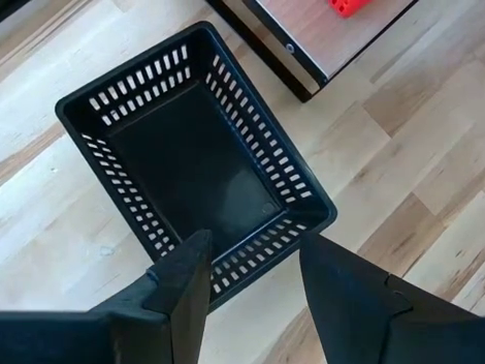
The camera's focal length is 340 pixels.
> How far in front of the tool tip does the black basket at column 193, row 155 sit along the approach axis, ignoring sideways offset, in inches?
That'd be 6.1 inches.
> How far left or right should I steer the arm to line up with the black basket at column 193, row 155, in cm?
About 4.0 centimeters left, I think.
